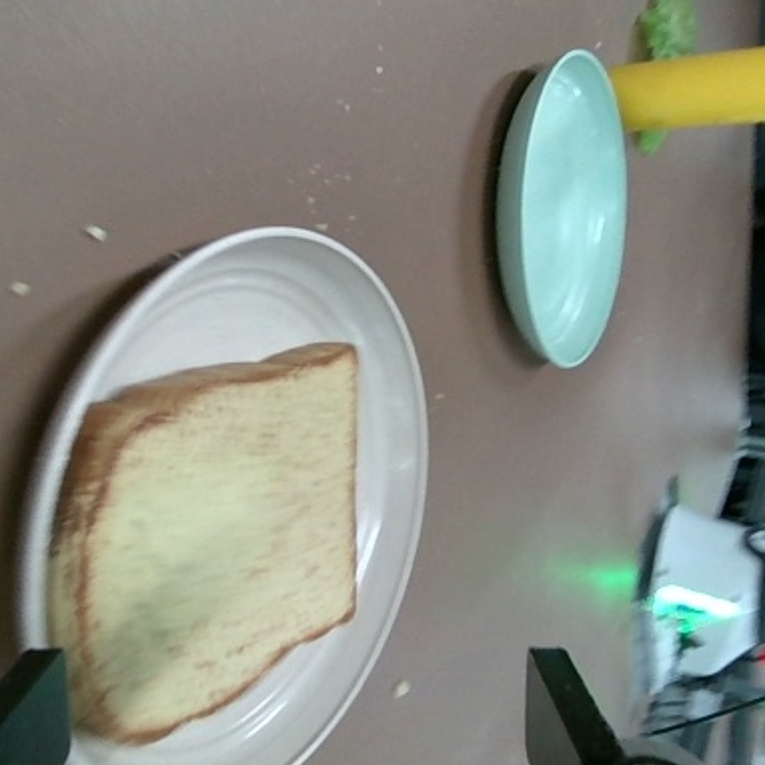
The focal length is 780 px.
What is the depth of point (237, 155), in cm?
27.3
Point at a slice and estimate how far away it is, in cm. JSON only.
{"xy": [203, 553], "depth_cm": 24.9}
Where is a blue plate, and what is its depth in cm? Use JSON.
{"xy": [563, 181], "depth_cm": 52.1}
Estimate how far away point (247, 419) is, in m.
0.263
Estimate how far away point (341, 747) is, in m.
0.365
